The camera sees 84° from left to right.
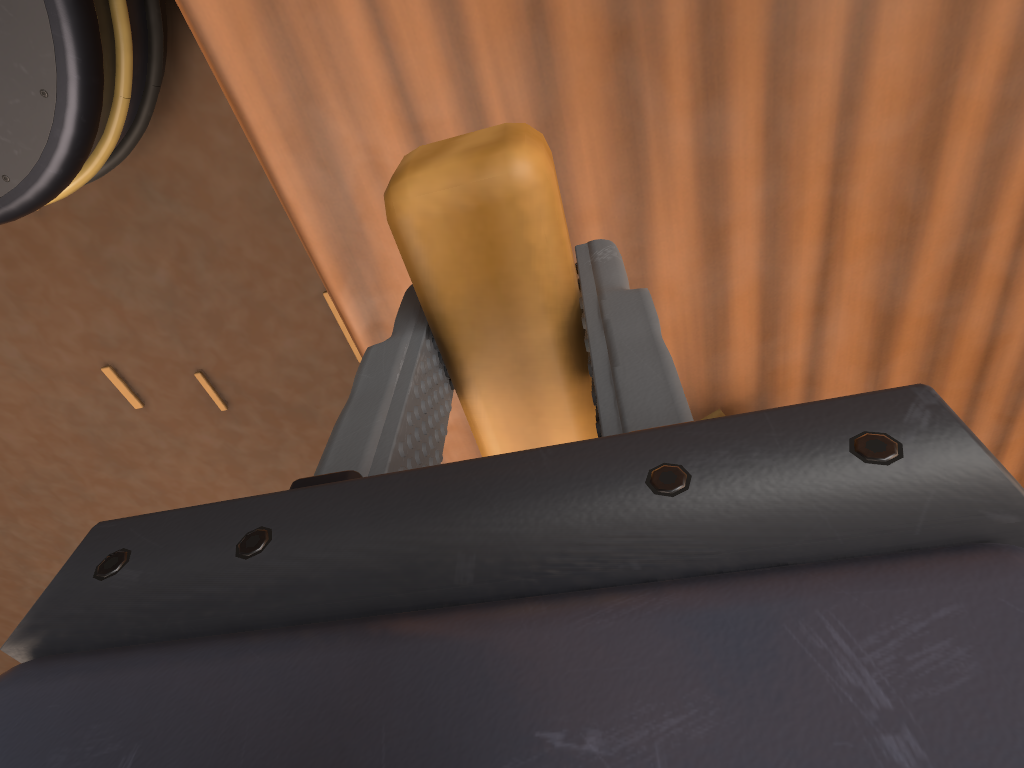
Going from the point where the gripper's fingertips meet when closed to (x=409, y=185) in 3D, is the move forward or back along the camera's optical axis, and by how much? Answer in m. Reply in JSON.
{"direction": "back", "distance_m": 0.047}

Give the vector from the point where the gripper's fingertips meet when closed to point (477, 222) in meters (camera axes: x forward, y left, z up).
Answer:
(-0.046, 0.008, 0.006)

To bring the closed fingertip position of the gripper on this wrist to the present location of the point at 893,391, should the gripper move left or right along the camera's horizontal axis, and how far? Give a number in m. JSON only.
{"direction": "right", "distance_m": 0.041}

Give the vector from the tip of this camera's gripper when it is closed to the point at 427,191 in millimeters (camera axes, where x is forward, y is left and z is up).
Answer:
(-48, 17, 11)

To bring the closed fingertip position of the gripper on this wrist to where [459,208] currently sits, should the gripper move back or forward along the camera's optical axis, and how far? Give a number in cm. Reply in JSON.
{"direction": "back", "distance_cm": 4.7}

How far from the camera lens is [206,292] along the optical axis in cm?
105.9

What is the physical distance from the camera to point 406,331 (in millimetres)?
130

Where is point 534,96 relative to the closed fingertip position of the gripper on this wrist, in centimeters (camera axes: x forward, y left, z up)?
(13.1, -1.0, 12.0)

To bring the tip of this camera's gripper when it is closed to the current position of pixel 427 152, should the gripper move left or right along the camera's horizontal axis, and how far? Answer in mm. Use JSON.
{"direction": "left", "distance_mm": 18}

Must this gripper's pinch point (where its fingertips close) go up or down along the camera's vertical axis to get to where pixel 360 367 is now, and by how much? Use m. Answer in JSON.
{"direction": "down", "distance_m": 0.021}

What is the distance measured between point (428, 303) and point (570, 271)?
3.1cm

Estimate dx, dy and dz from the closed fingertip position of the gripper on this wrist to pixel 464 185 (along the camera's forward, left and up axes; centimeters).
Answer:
(-4.9, 1.0, 1.2)

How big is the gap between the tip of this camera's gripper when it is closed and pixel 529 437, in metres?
0.040

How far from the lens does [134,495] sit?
1.407 meters

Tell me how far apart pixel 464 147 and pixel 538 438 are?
6.9cm

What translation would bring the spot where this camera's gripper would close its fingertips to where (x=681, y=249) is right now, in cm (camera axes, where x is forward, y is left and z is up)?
(18.0, -9.9, 5.5)

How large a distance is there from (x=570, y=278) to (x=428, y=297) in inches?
1.19

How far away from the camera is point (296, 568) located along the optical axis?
0.213 ft

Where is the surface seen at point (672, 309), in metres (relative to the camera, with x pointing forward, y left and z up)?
(0.359, -0.102, 0.047)

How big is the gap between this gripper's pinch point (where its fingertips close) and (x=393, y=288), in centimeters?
21.3
